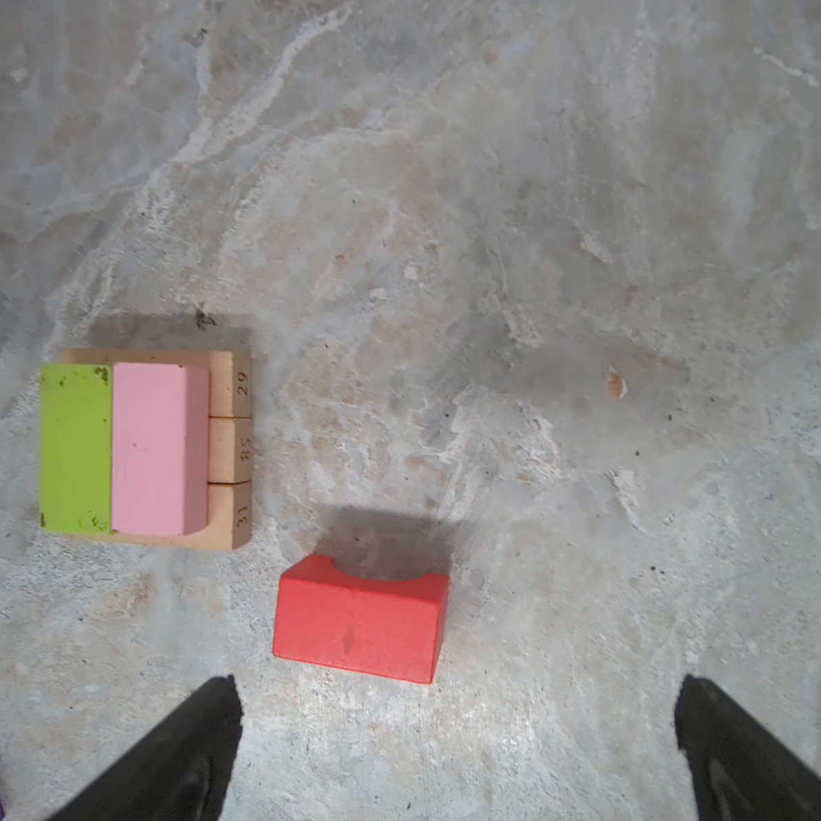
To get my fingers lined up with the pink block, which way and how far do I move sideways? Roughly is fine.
left: 4 inches
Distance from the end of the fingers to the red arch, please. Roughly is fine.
approximately 3 inches
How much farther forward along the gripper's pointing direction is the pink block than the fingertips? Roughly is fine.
approximately 4 inches
